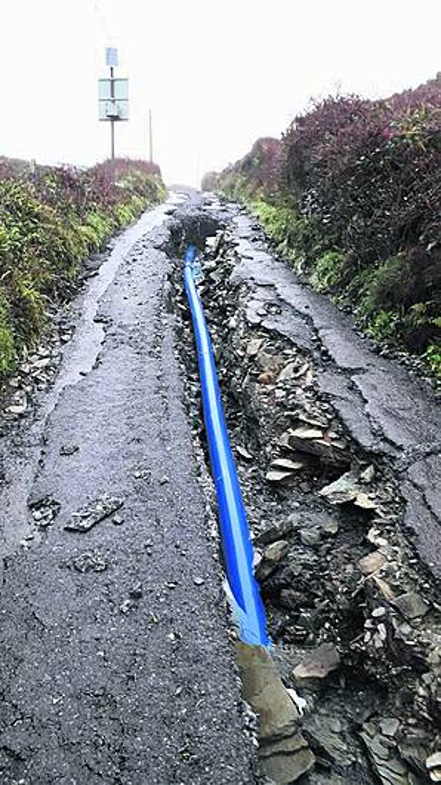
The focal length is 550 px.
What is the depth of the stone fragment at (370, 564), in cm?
389.0
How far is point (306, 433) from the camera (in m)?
5.346
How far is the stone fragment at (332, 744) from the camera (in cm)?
320.1
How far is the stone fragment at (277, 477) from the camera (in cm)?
532.8
